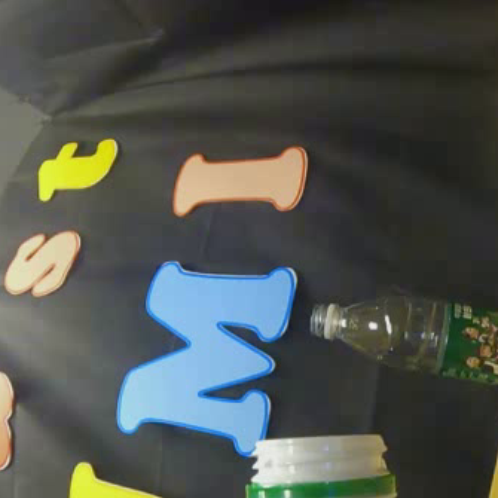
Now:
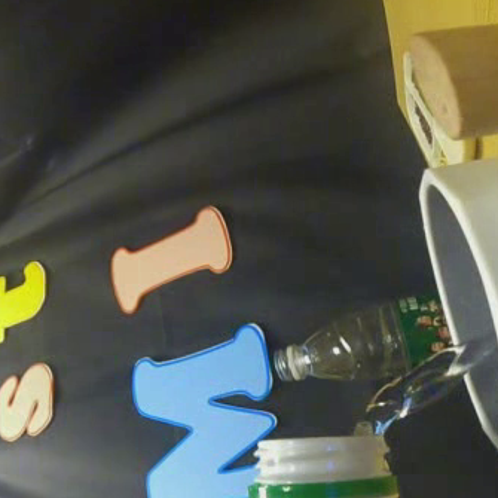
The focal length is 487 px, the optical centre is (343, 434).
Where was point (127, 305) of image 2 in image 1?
[179, 207]
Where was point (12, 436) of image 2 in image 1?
[16, 289]
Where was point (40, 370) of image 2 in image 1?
[70, 238]
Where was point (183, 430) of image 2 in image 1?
[181, 342]
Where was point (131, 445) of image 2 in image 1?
[125, 337]
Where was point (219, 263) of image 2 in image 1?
[284, 201]
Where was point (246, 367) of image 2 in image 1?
[267, 306]
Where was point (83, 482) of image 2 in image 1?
[64, 356]
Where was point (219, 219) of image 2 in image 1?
[303, 162]
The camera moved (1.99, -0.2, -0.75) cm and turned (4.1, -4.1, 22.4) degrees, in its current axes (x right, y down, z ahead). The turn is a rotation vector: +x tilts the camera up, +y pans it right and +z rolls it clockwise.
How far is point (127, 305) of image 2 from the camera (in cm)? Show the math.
Match in image 1: (179, 207)
Lens distortion: too large to triangulate
Depth: about 84.7 cm
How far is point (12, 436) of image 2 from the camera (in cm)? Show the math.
Match in image 1: (16, 289)
Lens distortion: too large to triangulate
Depth: about 90.9 cm
